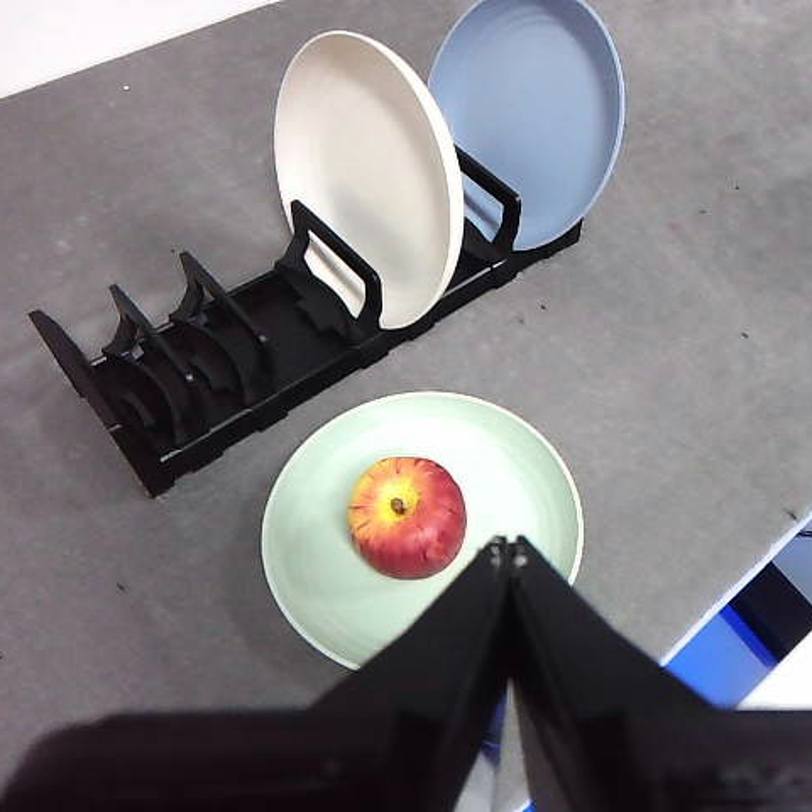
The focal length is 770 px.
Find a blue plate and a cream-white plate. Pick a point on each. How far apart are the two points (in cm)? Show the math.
Blue plate: at (530, 110), depth ≈ 62.3 cm
Cream-white plate: at (367, 178), depth ≈ 56.5 cm
Offset across the image ≈ 14.1 cm
Depth offset = 62.3 - 56.5 = 5.8 cm
Distance = √(offset across the image² + depth offset²) = √(14.1² + 5.8²) = 15.2 cm
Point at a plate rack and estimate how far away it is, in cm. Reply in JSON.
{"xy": [210, 354], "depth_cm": 55.7}
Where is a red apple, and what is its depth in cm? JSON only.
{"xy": [406, 513], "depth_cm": 45.3}
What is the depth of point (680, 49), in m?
0.860
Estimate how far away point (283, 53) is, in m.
0.817
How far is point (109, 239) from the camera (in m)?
0.645
